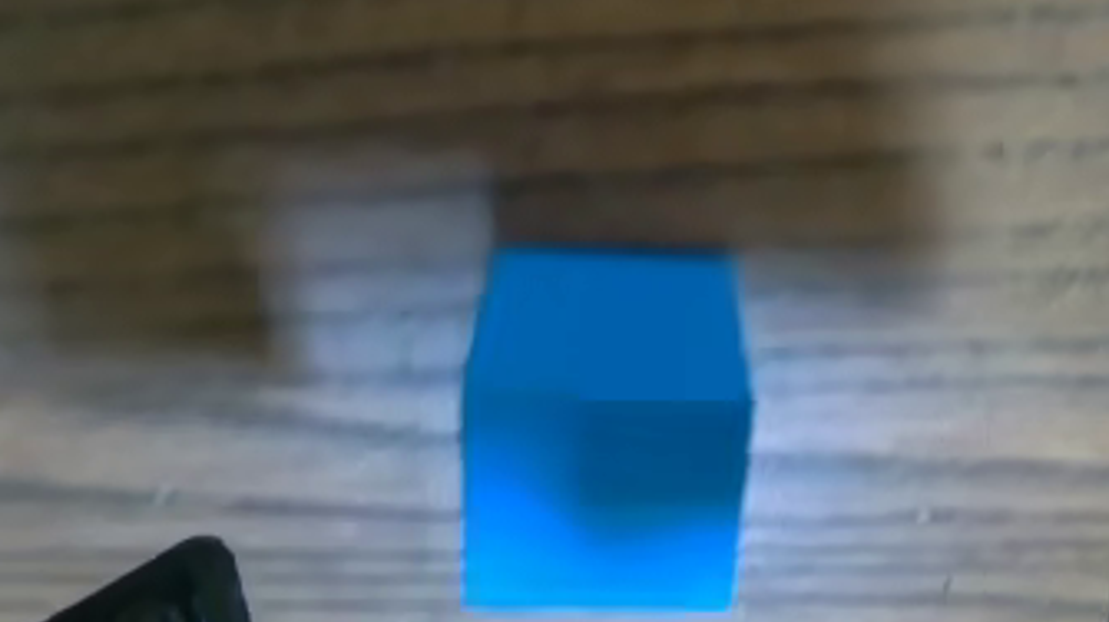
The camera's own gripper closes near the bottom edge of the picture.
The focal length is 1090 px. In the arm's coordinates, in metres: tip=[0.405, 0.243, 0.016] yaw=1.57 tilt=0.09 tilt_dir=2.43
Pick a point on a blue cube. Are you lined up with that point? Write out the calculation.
Blue cube: pixel (607, 428)
Where the gripper would land: (681, 564)
Error right in the picture ≈ -0.007 m
Error up in the picture ≈ 0.015 m
Picture right, in the arm's axes = (cos(yaw), sin(yaw)) = (cos(1.57), sin(1.57)) = (0.001, 1.000)
Picture up, in the arm's axes = (-sin(yaw), cos(yaw)) = (-1.000, 0.001)
Move = error right · picture right + error up · picture up = -0.007 · (0.001, 1.000) + 0.015 · (-1.000, 0.001) = (-0.015, -0.007) m
New position = tip + move = (0.405, 0.243) + (-0.015, -0.007) = (0.390, 0.236) m
Distance to move = √((-0.015)² + (-0.007)²) = 0.017 m
Lined up (within 0.02 m)? 0.017 < 0.02, so yes
